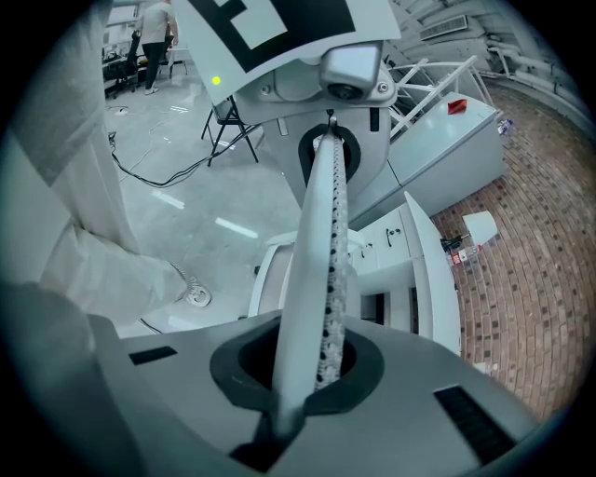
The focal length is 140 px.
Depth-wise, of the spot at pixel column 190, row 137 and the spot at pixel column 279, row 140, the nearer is the spot at pixel column 279, row 140.
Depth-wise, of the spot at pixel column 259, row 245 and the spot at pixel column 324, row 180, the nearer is the spot at pixel column 324, row 180.
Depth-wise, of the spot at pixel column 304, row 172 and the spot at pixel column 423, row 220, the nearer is the spot at pixel column 304, row 172.
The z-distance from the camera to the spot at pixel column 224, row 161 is 104.3 centimeters.
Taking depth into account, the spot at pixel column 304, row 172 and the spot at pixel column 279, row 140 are 3.1 centimeters apart.
